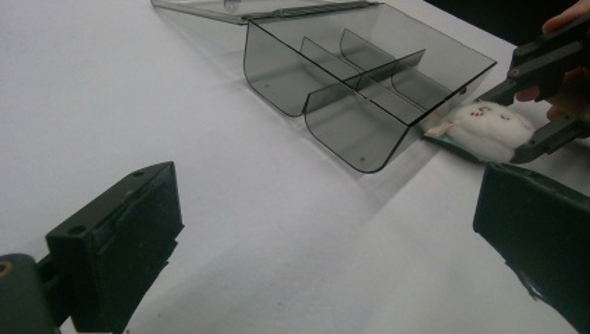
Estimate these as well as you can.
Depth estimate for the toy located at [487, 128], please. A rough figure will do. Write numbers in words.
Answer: Twenty-one centimetres.
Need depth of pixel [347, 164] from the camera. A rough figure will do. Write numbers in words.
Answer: Nineteen centimetres.
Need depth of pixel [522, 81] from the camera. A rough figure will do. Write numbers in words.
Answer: Twenty-four centimetres.
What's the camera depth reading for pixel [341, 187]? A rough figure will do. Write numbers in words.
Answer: Eighteen centimetres.
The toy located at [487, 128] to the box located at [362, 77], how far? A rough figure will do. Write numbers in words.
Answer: Nine centimetres.
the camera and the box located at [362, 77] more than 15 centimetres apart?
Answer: Yes.
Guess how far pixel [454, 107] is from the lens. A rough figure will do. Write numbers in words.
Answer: Twenty-three centimetres.
